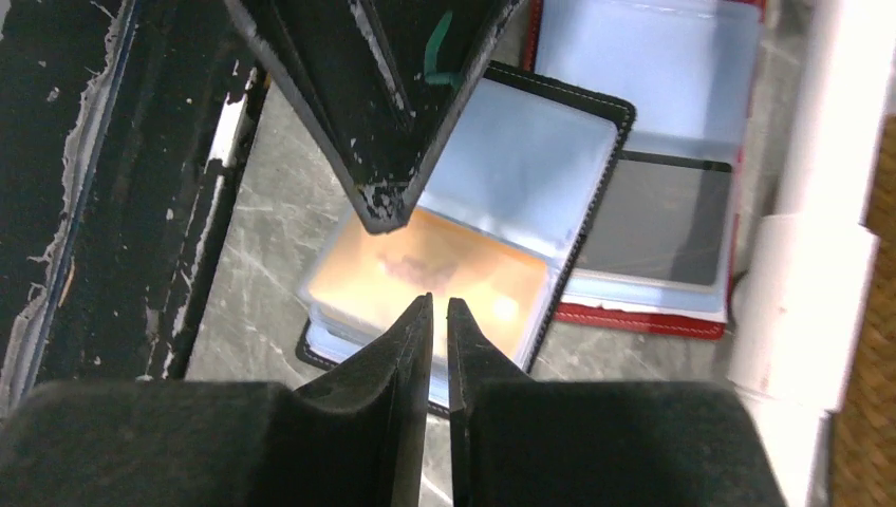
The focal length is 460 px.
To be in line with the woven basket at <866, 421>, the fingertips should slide 17.6 cm right.
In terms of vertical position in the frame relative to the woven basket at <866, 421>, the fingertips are further up.
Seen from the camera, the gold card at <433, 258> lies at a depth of 19.0 cm.
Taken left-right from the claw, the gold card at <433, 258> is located 0.4 cm left.
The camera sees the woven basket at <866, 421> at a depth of 18.8 cm.
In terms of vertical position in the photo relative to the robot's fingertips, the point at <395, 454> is further down.
